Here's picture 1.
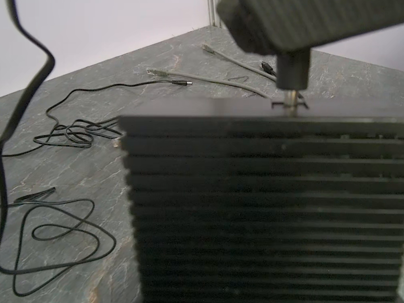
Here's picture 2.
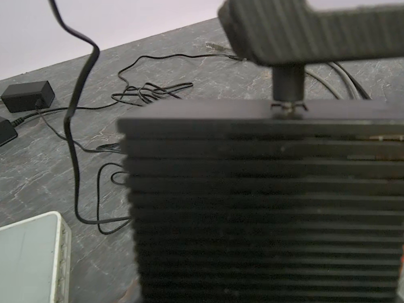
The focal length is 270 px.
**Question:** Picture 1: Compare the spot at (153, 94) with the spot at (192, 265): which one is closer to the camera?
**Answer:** The spot at (192, 265) is closest.

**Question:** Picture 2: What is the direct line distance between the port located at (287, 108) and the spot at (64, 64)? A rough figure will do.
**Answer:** The distance is about 583 mm.

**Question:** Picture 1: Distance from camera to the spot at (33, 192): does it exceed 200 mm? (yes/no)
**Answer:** Yes

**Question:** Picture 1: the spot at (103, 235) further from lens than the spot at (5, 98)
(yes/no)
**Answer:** No

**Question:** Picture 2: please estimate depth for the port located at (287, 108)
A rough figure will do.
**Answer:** Depth: 59 mm.

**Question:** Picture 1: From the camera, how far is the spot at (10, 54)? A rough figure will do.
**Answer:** Roughly 556 mm from the viewpoint.

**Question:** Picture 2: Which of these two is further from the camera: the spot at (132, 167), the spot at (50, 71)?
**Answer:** The spot at (50, 71) sits farther back.

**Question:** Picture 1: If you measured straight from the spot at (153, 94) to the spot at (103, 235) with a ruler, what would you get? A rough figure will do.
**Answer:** roughly 267 mm

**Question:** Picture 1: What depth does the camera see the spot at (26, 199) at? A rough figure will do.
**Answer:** Its depth is about 344 mm.

